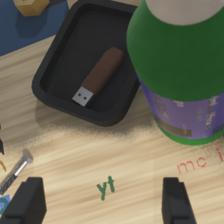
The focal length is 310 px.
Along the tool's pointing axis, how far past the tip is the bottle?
1.3cm
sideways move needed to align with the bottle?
Right 3.4cm
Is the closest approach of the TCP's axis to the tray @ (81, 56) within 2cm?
No
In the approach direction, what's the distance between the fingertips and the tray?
13.9cm
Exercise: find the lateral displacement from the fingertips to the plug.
Left 1.1cm
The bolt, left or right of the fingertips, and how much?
Left 7.0cm
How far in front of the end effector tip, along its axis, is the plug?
11.6cm
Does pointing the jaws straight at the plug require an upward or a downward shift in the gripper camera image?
Up
